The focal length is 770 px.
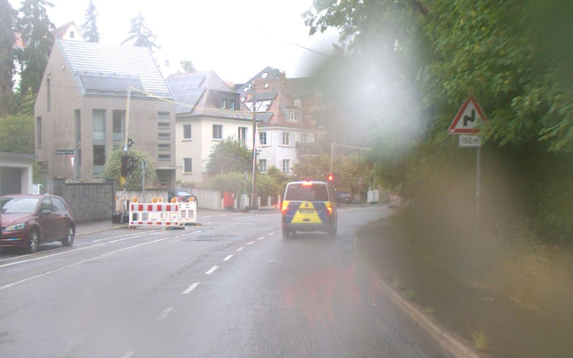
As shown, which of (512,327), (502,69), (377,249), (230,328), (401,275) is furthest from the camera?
(377,249)

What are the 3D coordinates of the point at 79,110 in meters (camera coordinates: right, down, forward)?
(-16.11, -5.05, 59.42)

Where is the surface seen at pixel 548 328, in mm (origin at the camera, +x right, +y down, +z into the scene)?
(2796, 1527, 8229)

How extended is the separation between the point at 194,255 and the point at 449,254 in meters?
6.65

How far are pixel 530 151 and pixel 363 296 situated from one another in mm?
6506

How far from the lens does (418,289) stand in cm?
1152

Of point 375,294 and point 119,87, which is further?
point 119,87

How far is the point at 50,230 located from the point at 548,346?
15930mm

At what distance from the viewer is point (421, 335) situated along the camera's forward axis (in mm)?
8683

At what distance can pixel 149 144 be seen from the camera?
201ft

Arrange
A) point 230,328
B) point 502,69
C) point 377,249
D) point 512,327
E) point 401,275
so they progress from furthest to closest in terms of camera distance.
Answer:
point 377,249 → point 401,275 → point 502,69 → point 230,328 → point 512,327

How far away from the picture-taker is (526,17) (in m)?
11.4

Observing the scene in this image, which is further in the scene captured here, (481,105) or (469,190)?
(469,190)

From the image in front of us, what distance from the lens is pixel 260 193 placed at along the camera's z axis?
207ft

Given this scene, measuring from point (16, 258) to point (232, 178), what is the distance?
39.7 metres

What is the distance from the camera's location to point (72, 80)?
196 ft

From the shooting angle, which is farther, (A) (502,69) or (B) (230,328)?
(A) (502,69)

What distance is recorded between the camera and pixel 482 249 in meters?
13.8

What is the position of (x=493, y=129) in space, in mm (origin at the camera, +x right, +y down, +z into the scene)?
(3750, -853, 14022)

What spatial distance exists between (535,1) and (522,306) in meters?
4.28

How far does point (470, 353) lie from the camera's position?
725 centimetres

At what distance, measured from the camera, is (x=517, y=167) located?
16.5m

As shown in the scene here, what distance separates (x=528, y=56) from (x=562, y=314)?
4.01 meters
